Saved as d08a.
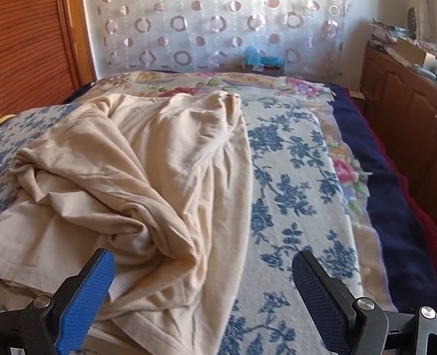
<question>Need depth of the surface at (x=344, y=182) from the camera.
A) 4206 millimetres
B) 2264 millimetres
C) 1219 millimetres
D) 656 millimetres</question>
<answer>D</answer>
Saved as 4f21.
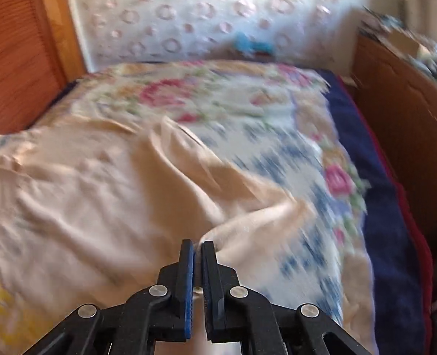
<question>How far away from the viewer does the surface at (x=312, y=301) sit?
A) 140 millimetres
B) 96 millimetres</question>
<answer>A</answer>
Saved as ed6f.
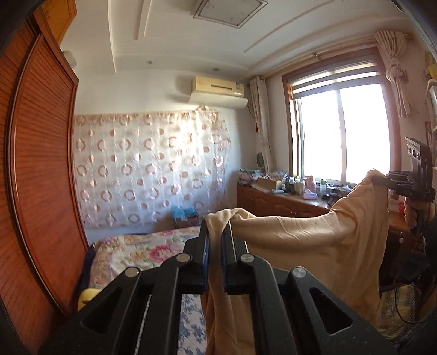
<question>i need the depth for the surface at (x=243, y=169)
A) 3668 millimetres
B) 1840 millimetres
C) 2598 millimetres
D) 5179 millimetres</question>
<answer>C</answer>
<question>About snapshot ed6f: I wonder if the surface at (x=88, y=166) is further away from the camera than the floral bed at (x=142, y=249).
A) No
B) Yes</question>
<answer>B</answer>
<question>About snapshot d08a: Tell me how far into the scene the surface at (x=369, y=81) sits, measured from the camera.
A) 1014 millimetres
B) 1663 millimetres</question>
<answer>B</answer>
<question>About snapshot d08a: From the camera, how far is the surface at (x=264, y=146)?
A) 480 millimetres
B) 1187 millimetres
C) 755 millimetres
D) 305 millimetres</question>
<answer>D</answer>
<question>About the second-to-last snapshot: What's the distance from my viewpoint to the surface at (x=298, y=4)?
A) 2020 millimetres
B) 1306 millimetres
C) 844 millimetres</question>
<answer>B</answer>
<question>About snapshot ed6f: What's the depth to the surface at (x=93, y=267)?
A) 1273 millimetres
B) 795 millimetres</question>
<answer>B</answer>
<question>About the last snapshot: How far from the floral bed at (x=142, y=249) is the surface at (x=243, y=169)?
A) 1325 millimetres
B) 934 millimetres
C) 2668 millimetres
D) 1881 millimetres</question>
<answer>D</answer>
